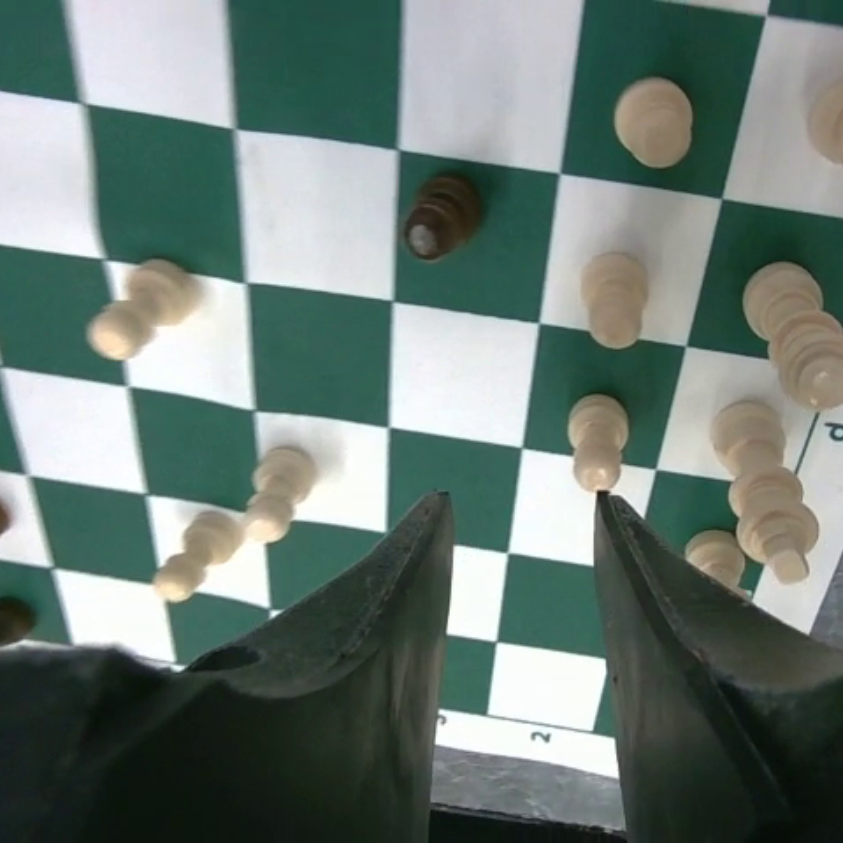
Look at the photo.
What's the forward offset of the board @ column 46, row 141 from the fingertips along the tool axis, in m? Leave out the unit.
0.083

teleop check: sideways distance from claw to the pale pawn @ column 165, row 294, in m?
left by 0.087

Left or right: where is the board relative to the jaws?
left

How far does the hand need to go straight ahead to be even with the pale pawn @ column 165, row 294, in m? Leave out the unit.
0.060

